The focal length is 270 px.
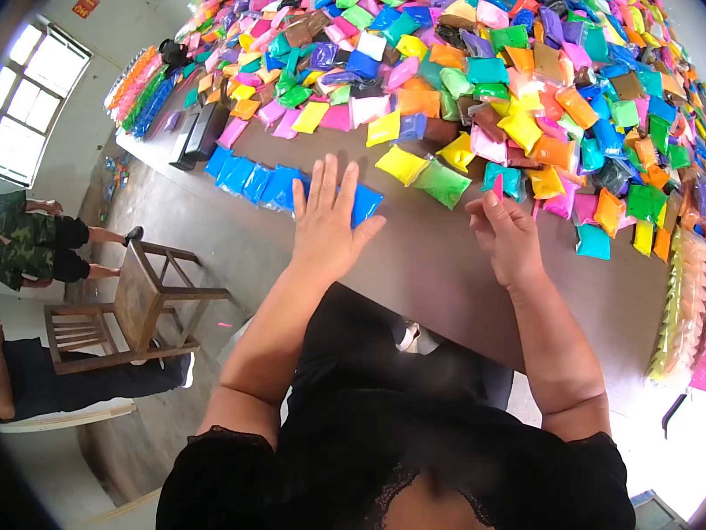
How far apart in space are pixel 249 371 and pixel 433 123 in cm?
41.9

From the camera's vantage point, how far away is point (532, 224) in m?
0.255

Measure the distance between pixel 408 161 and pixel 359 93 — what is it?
0.150 metres

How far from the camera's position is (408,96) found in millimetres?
345

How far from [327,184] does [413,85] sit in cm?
21.9

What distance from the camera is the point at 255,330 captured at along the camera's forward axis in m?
0.317

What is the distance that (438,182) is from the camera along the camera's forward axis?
1.127 feet

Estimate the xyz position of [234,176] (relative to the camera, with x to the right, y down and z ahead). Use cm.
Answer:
(-22.1, -16.1, 45.0)

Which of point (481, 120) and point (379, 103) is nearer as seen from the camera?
point (481, 120)

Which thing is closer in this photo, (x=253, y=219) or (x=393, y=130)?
(x=393, y=130)

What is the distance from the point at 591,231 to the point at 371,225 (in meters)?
0.327

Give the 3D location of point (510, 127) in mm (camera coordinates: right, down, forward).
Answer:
(204, -180, 278)

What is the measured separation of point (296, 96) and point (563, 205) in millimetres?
470

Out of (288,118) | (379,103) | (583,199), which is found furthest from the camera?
(288,118)

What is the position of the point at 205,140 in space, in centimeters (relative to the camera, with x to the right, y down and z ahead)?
(-30.8, -25.0, 45.4)

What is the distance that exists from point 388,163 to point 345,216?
10.7cm

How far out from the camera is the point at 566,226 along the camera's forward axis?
30.5 cm

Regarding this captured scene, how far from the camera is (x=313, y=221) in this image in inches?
13.62

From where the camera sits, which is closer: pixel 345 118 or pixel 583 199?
pixel 583 199

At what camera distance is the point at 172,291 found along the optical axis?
89.0 cm

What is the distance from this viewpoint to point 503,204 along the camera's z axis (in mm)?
269

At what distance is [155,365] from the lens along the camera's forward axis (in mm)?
1199

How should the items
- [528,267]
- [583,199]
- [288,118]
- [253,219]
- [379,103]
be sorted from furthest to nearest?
[253,219], [288,118], [379,103], [583,199], [528,267]
